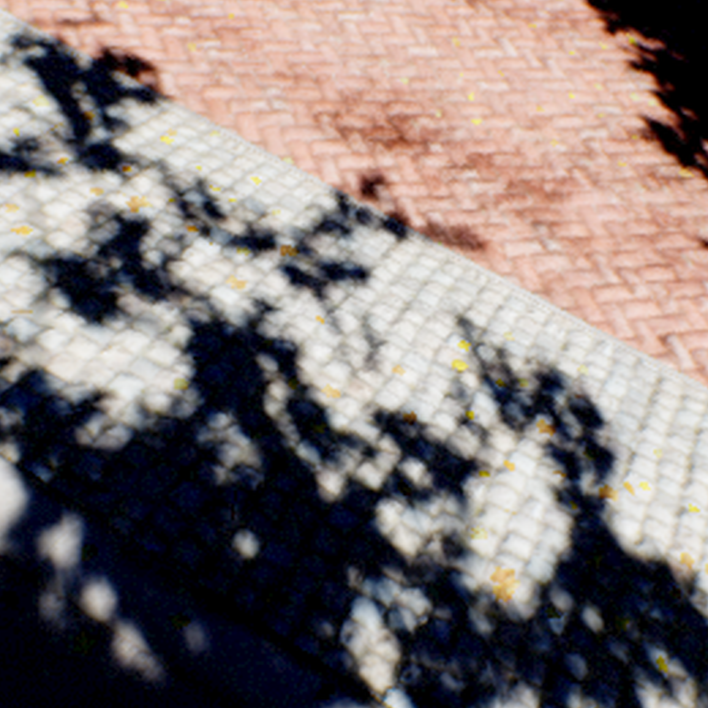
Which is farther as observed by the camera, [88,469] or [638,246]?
[638,246]

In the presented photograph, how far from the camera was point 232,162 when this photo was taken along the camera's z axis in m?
6.59

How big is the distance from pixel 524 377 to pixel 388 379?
974 millimetres

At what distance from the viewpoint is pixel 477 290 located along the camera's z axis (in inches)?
247

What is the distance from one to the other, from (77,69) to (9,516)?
4028 millimetres

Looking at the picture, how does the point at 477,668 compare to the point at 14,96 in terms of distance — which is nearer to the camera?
the point at 477,668

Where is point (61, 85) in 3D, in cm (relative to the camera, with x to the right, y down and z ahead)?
(-221, -205, 671)

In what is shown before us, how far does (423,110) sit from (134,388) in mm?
3886

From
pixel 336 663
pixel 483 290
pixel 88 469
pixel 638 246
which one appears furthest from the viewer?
pixel 638 246

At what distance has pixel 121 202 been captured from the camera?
594 centimetres

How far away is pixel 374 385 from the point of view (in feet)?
17.6

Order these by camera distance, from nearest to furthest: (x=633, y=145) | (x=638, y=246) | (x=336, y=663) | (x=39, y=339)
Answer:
(x=336, y=663), (x=39, y=339), (x=638, y=246), (x=633, y=145)

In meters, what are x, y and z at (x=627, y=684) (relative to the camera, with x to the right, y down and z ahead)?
(1.40, 1.68, 4.41)

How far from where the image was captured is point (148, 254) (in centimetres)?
565

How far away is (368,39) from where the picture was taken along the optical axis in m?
7.96

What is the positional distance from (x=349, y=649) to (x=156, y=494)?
1253mm

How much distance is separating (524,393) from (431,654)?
195 centimetres

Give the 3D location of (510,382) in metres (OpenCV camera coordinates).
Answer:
(1.04, 0.18, 5.67)

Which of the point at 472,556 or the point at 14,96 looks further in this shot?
the point at 14,96

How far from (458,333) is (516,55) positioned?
12.1ft

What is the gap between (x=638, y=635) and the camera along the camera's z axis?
15.1 feet

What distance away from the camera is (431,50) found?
803 cm

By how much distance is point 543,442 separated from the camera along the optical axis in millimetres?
5370
